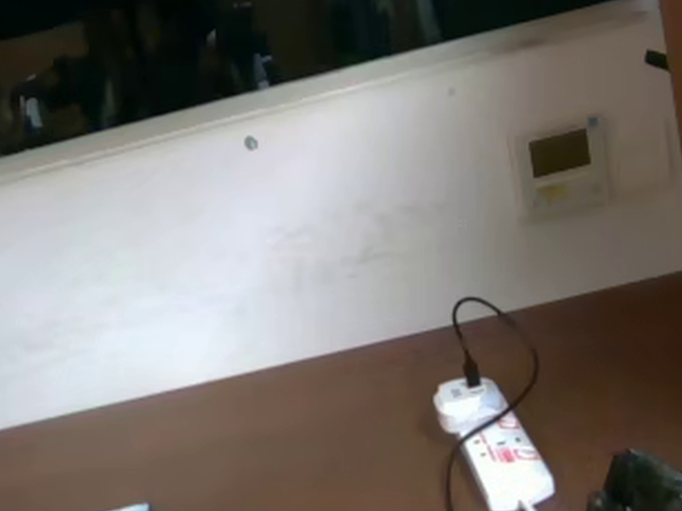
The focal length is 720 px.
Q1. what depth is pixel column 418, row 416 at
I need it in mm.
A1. 883 millimetres.

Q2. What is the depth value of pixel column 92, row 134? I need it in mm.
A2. 954 millimetres.

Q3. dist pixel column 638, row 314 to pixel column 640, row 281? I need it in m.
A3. 0.103 metres.

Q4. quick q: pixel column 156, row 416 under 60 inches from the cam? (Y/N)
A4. Y.

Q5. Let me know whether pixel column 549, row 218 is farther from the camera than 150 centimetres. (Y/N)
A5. N.

